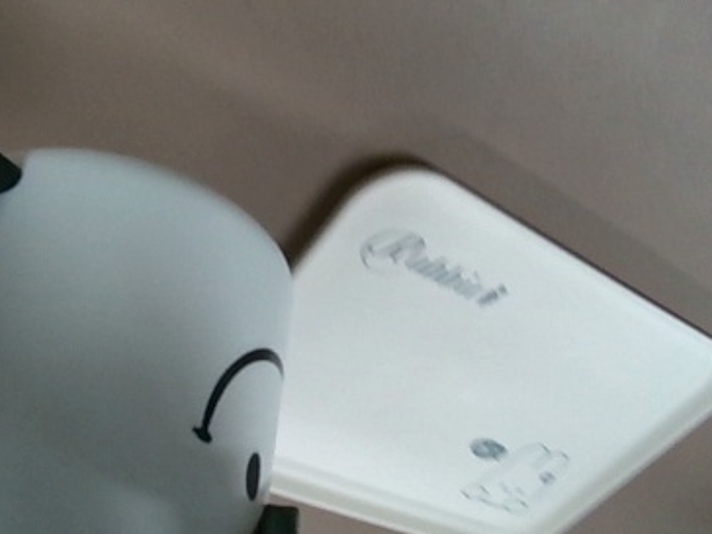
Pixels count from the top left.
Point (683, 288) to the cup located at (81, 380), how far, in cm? About 40.5 cm.
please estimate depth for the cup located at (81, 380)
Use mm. About 117 mm.
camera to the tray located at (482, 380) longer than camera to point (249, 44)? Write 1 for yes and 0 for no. 1
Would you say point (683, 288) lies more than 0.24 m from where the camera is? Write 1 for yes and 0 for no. 1
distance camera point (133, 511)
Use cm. About 11.4 cm.
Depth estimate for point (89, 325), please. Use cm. About 12.1 cm.
